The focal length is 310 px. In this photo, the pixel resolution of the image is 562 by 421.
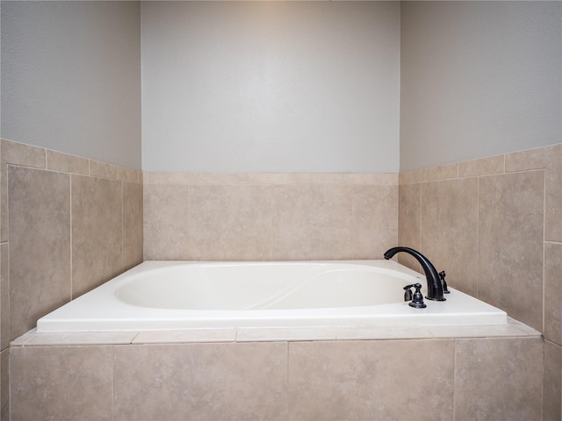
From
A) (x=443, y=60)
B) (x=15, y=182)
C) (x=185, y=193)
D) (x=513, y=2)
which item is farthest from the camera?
(x=185, y=193)

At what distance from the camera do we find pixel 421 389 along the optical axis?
922 mm

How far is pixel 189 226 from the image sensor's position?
202 centimetres

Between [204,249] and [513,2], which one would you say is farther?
[204,249]

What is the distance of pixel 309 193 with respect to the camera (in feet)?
6.75

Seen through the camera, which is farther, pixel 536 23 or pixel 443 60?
pixel 443 60

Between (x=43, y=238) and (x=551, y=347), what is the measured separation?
1.66 metres

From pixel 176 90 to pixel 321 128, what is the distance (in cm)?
98

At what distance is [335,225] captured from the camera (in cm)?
208

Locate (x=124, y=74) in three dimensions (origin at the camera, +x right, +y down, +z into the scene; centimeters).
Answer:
(-88, -77, 176)

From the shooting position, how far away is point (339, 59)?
206cm

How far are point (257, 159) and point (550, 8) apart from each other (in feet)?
4.90

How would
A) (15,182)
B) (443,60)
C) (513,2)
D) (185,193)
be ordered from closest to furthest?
(15,182)
(513,2)
(443,60)
(185,193)

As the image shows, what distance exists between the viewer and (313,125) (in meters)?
2.07

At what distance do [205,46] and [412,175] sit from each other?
154cm

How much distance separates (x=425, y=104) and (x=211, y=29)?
1.41 m

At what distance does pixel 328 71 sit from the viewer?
206 centimetres

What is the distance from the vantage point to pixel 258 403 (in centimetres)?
89

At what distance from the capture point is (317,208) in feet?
6.78

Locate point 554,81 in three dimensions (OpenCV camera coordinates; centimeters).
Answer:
(83, -40, 95)

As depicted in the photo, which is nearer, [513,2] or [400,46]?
[513,2]

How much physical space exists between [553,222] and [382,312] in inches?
23.1

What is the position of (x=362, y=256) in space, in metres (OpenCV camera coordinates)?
(0.54, 0.31, 2.10)
